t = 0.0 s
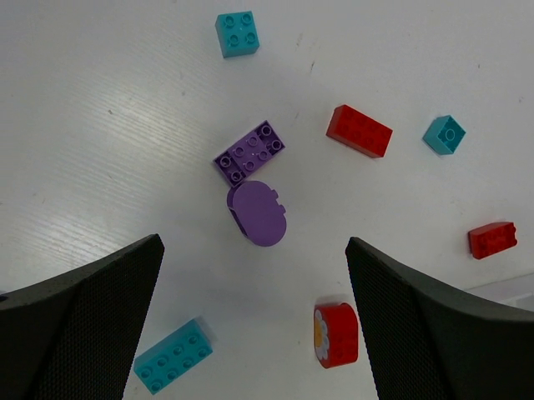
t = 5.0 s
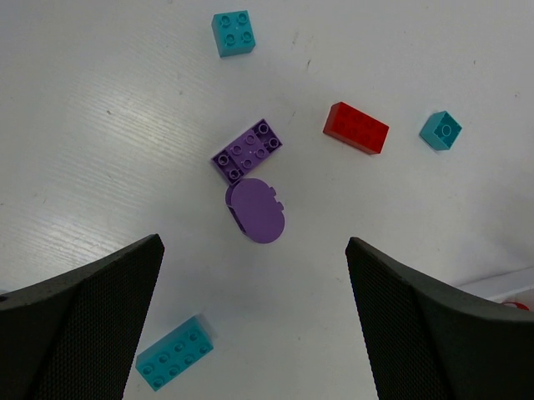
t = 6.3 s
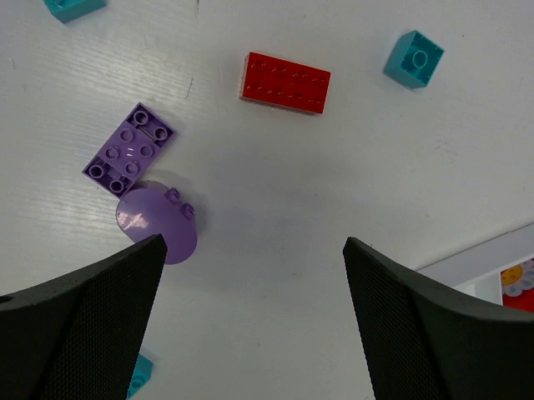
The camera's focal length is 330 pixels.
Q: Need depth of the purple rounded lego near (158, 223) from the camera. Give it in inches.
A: Roughly 9.0 inches.
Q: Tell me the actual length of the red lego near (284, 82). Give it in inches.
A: Roughly 2.5 inches.
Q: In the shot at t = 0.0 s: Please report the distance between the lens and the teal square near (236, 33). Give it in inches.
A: About 11.3 inches from the camera.
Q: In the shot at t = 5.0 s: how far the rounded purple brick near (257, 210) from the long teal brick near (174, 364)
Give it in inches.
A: roughly 6.3 inches
